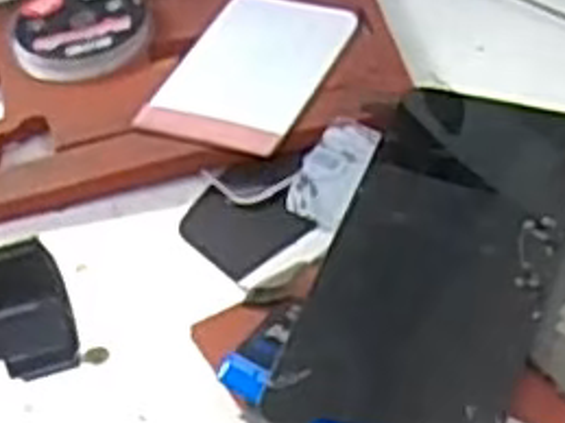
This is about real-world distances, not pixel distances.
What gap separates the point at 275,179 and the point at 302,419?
100 millimetres

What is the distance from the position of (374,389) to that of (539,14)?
7.19 inches

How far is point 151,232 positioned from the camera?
40.1 cm

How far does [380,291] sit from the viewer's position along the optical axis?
352 millimetres

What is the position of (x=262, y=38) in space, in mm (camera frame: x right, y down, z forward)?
(-6, -61, 446)

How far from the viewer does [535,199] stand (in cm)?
36.8

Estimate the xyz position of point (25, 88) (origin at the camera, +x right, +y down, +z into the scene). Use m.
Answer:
(-0.088, -0.042, 0.447)

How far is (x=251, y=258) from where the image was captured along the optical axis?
15.15 inches

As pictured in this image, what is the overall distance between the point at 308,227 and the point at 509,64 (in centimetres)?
10.2

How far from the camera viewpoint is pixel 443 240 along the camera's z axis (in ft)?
1.19

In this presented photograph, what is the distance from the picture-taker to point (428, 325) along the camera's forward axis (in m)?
0.34

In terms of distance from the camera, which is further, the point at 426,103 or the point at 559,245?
the point at 426,103

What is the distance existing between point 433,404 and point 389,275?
0.151ft

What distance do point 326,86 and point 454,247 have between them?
0.09m

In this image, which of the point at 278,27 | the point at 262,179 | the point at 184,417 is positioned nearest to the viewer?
the point at 184,417

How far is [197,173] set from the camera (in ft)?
1.35

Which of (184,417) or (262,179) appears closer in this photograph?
(184,417)

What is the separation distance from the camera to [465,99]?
1.317 ft

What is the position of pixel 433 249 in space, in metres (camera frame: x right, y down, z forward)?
(0.044, 0.011, 0.360)

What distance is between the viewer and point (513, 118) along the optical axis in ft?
1.29

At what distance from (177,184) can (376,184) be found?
68 mm

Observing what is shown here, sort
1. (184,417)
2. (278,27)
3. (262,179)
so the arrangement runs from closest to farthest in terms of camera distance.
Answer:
(184,417)
(262,179)
(278,27)

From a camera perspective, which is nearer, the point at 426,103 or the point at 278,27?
the point at 426,103
